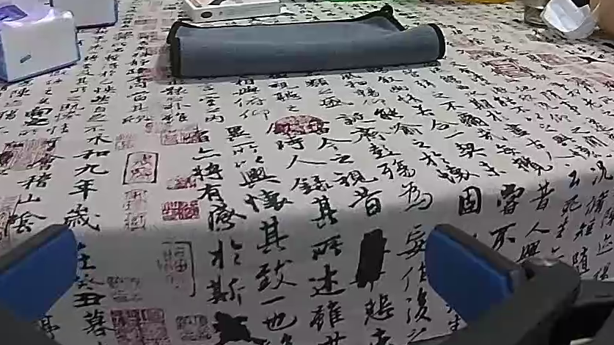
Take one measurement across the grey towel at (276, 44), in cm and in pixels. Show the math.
Actual size ≈ 29.1 cm
Edge pixels: (169, 53), (441, 32)
Size in the image = √((441 − 169)² + (53 − 32)²) = 273 px
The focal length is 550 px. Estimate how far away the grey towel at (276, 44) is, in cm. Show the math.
Distance from the camera = focal length × actual size / size in the image = 550 × 29.1 / 273 = 58.6 cm
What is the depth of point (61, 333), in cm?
32.0
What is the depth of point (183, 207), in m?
0.32
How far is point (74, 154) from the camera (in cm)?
39.0
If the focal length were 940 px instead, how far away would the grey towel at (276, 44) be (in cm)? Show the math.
Distance from the camera = focal length × actual size / size in the image = 940 × 29.1 / 273 = 100.2 cm
